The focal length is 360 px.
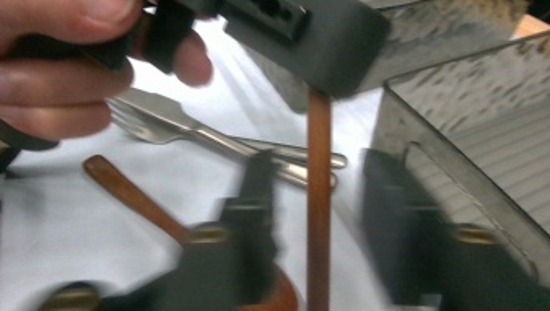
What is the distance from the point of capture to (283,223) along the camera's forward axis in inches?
8.83

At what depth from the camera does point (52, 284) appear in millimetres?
199

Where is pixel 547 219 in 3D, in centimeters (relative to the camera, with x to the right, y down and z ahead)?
(17.5, 4.1, 22.0)

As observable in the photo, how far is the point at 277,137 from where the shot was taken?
10.88 inches

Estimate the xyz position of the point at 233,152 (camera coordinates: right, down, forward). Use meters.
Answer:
(-0.030, -0.002, 0.256)

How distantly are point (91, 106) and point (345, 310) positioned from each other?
159 mm

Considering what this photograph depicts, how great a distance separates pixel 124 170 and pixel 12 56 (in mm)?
130

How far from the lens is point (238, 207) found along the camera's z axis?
0.079 meters

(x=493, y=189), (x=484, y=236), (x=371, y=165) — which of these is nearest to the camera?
(x=484, y=236)

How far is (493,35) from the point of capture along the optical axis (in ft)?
1.104

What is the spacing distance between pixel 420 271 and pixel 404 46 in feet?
0.849

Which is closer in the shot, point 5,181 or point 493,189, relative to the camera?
point 493,189

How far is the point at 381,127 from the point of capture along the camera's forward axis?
0.210m

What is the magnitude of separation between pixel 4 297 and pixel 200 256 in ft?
0.644

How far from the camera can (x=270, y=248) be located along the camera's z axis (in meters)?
0.080

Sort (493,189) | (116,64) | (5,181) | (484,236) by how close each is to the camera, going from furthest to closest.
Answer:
(5,181) → (493,189) → (116,64) → (484,236)

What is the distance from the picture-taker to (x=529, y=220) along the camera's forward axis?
0.136 metres

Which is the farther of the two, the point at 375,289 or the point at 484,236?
the point at 375,289

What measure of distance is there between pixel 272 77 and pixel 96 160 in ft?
0.507

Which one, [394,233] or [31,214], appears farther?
[31,214]

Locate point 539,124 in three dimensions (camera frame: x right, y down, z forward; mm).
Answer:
(215, -25, 280)

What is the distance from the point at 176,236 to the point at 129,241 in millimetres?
32

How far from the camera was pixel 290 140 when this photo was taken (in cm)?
27.3
